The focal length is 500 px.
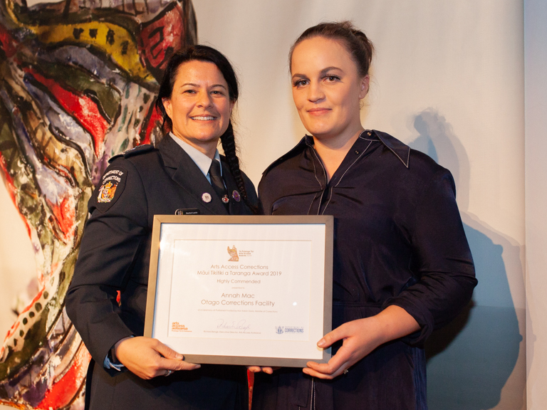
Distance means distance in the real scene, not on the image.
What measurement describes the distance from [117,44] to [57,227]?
102 cm

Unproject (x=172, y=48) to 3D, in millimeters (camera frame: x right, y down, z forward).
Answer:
(-489, -762, 2413)

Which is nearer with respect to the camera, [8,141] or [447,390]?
[447,390]

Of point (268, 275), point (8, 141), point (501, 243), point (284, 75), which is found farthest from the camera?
point (8, 141)

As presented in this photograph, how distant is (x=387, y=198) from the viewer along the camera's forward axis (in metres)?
1.32

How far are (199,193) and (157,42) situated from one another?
1.28 metres

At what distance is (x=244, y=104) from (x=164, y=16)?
0.62 m

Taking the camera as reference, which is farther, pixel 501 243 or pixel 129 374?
pixel 501 243

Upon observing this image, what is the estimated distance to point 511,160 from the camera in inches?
73.4

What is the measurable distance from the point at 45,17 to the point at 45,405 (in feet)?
6.96

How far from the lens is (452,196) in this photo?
4.37ft

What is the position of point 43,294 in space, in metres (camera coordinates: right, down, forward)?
(-1.24, 0.48, 2.67)

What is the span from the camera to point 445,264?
1.27 meters

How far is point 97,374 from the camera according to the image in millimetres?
1431

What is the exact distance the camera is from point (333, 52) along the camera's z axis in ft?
4.58

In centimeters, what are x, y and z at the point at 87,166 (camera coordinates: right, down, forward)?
(-97, -20, 260)

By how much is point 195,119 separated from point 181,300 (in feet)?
2.04

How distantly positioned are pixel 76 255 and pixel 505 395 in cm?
203

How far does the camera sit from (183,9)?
2.41m

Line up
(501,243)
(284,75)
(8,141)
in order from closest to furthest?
(501,243) < (284,75) < (8,141)

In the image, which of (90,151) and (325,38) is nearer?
(325,38)

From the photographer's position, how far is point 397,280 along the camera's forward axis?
1297 millimetres

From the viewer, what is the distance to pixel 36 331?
8.76 ft
